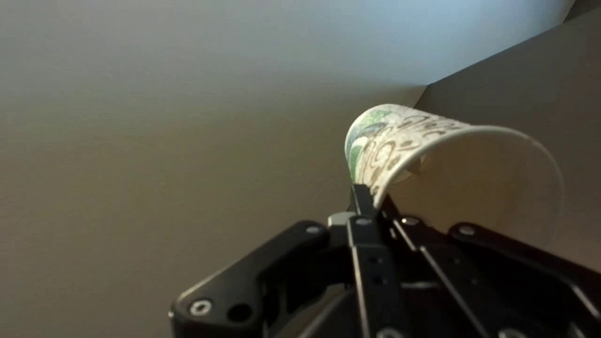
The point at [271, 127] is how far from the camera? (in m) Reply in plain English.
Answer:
Measured from the camera, the point at [271, 127] is 1.142 meters away.
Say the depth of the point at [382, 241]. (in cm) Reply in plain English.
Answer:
In camera coordinates, the point at [382, 241] has a depth of 11.2 centimeters.
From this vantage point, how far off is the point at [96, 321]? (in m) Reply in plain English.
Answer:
The z-distance from the camera to the point at [96, 321] is 0.945 meters.
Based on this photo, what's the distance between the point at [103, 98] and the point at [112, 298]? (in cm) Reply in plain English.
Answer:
The straight-line distance between the point at [103, 98] and the point at [112, 298] is 55.1 centimeters.
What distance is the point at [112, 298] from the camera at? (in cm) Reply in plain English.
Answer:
Along the camera's viewing axis, the point at [112, 298] is 95.8 centimeters out.
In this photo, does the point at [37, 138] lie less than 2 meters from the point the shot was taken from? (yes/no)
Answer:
Yes
